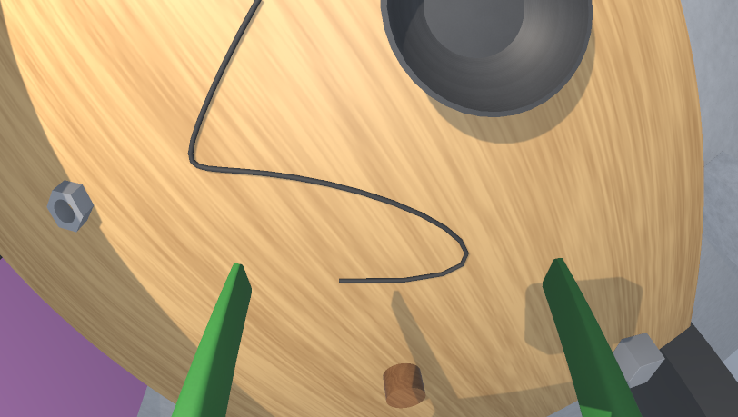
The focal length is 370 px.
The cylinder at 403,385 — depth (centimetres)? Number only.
31.3

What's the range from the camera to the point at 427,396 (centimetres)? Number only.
37.3

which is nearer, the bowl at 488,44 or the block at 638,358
bowl

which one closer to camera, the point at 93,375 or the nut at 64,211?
nut at 64,211

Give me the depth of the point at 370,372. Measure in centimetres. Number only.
33.9

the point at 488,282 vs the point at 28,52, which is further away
point at 488,282

